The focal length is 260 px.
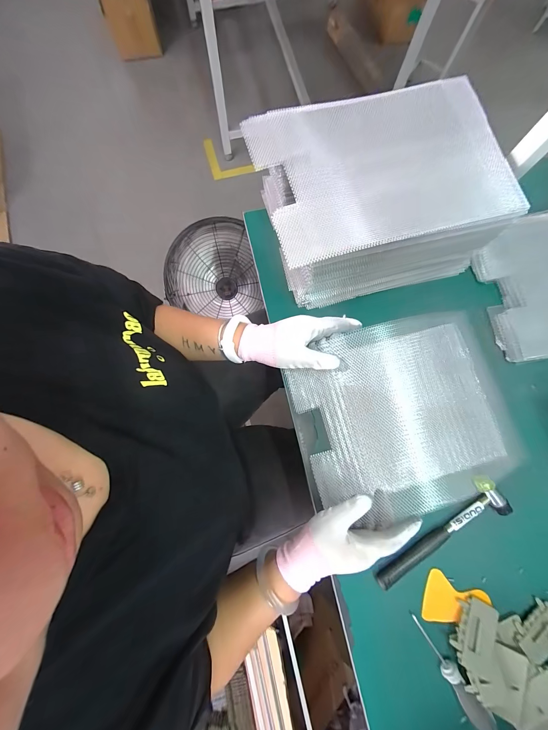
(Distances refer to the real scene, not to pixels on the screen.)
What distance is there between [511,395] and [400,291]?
27.6 cm

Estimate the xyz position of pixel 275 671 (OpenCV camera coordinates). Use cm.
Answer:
(0.4, 74.1, 63.1)

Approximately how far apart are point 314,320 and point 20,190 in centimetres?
207.8

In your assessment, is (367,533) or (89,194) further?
(89,194)

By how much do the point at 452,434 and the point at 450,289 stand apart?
274mm

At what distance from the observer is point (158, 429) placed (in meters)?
0.268

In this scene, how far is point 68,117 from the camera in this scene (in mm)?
1479

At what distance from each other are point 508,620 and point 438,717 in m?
0.170

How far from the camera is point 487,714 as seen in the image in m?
0.354

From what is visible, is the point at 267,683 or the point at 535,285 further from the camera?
the point at 267,683

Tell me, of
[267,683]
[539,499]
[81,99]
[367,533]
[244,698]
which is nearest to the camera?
[367,533]

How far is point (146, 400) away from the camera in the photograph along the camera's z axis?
269 millimetres

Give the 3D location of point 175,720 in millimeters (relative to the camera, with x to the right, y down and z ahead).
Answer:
(-75, 268, 197)

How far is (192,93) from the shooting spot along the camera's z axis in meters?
1.402

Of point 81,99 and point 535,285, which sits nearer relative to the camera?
point 535,285

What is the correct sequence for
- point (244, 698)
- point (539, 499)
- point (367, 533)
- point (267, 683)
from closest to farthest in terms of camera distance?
1. point (367, 533)
2. point (539, 499)
3. point (267, 683)
4. point (244, 698)

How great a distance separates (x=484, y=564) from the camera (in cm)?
42.3

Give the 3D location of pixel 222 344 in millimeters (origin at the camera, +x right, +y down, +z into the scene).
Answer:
(-72, -28, 367)

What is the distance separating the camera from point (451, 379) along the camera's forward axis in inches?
18.27

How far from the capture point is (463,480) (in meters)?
0.436

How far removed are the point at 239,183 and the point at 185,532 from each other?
64.94 inches

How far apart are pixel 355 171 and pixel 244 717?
1326 mm

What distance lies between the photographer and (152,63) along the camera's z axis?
142.4 cm
